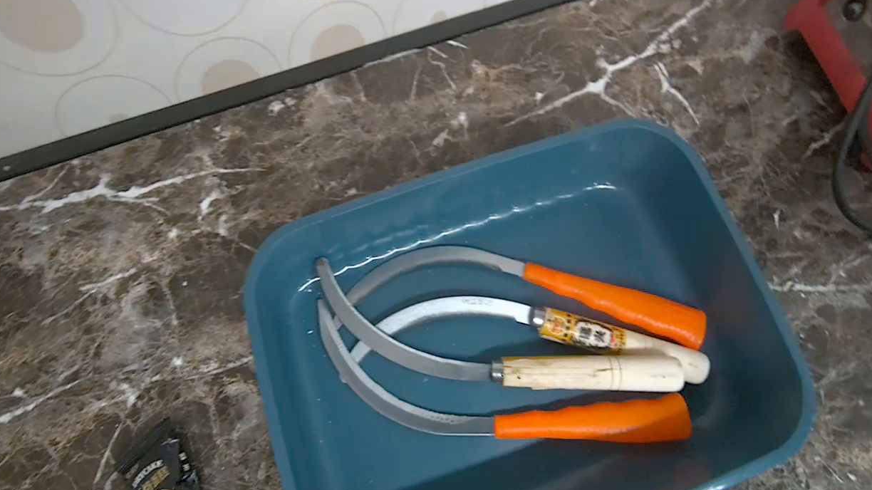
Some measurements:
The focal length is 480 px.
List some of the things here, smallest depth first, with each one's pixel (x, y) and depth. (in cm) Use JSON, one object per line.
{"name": "orange handled sickle", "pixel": [665, 418], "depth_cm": 35.6}
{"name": "orange handled sickle", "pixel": [685, 325], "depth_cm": 37.5}

